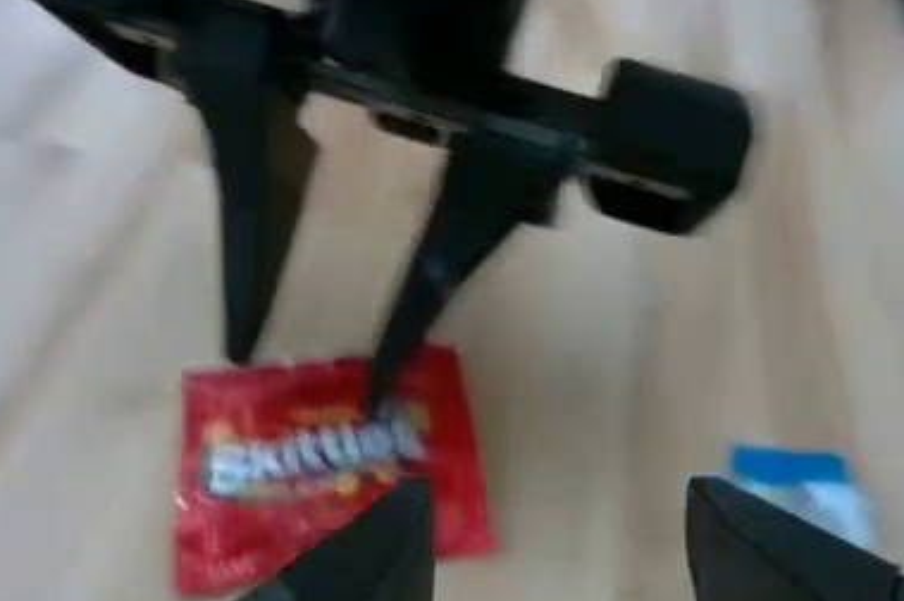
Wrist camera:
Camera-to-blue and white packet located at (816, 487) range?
About 20.3 centimetres

